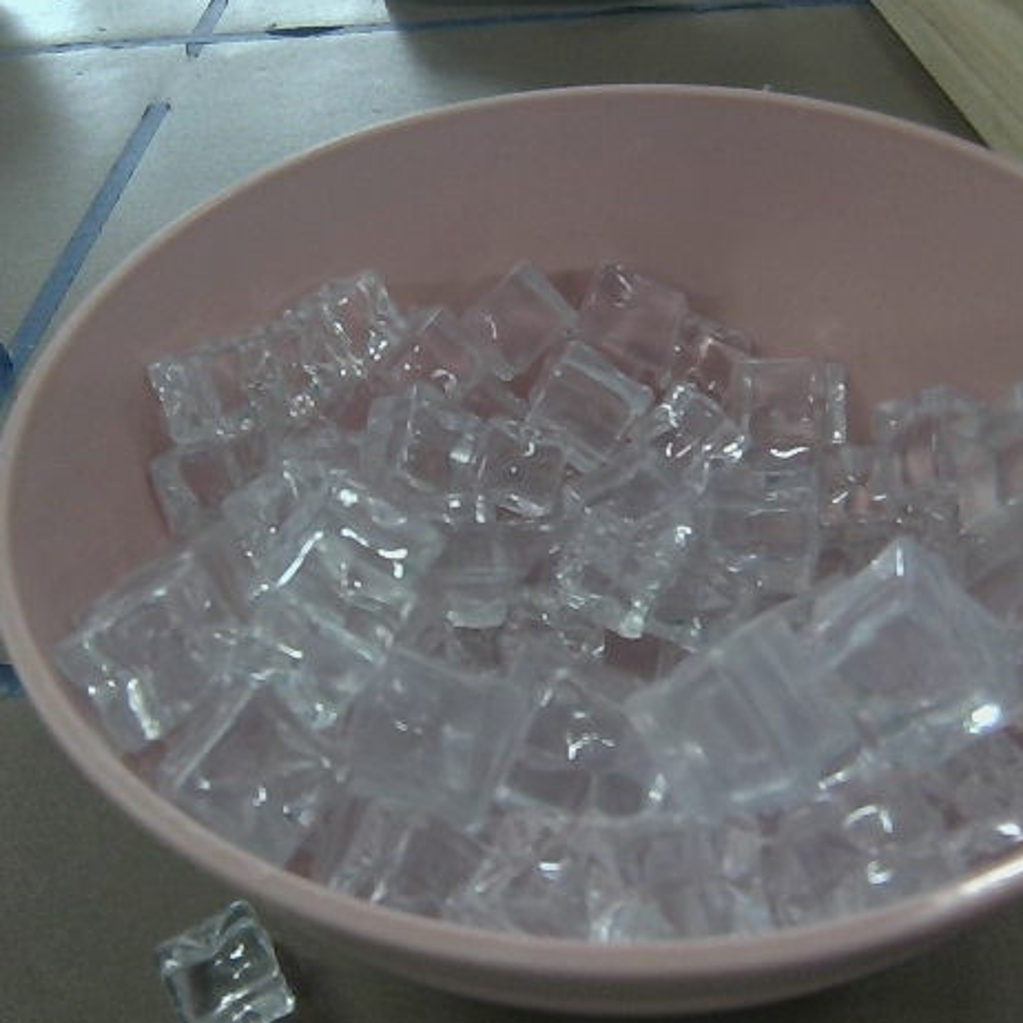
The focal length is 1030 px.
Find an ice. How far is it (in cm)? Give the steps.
Location: (218, 968)
Edges: (170, 1000), (276, 954)
Apparent size = √((276 - 170)² + (1000 - 954)²) = 116 px
Actual size ≈ 2.1 cm
Distance from the camera = focal length × actual size / apparent size = 1030 × 2.1 / 116 = 18.6 cm
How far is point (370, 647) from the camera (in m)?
0.16
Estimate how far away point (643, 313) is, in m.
0.25
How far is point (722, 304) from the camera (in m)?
0.25
